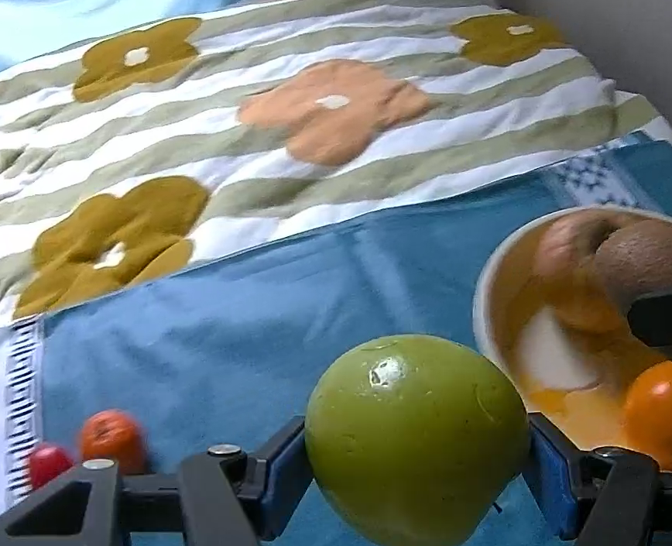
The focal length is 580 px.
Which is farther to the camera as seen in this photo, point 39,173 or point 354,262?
point 39,173

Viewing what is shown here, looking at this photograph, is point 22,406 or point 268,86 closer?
point 22,406

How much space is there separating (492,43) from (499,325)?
0.840 metres

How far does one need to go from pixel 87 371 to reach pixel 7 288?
46.0 centimetres

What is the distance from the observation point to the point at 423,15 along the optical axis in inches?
43.73

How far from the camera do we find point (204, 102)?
3.014ft

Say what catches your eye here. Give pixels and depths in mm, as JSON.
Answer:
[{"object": "green apple", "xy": [414, 442], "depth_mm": 110}]

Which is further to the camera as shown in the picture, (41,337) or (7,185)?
(7,185)

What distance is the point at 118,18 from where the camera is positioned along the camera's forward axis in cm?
138.3

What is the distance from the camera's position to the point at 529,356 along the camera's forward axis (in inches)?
12.45

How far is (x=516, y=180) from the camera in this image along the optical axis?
43.7 centimetres

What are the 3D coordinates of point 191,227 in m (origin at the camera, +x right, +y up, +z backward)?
(-0.188, 0.059, -0.731)

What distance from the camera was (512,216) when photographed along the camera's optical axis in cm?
41.0

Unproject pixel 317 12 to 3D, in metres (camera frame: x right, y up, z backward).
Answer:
(-0.053, 0.540, -1.115)

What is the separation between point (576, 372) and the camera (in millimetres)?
306

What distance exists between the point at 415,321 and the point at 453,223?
0.311 ft

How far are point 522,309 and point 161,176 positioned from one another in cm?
59.6

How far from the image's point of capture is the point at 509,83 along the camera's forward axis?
35.11 inches
